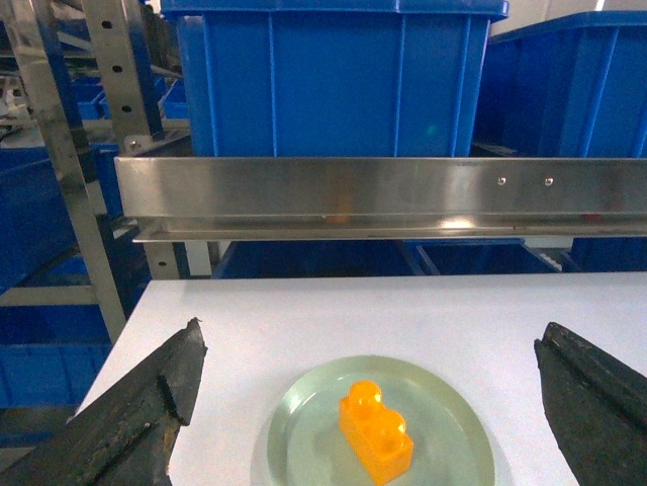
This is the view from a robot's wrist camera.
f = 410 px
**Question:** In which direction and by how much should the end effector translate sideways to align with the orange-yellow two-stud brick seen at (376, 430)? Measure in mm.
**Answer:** 28 mm to the right

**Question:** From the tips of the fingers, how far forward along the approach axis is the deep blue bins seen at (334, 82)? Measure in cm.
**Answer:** 38.2 cm

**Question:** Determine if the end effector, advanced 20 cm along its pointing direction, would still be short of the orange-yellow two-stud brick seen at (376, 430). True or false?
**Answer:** false

